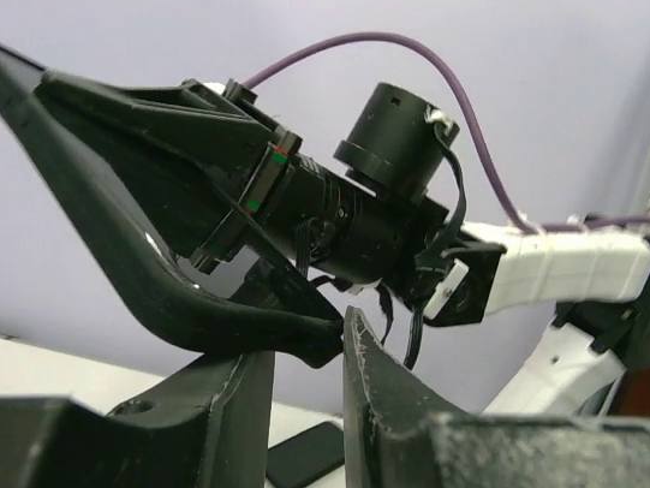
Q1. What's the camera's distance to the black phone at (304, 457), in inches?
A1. 25.1

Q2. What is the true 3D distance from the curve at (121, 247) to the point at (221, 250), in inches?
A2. 4.2

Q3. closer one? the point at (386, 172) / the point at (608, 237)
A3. point at (386, 172)

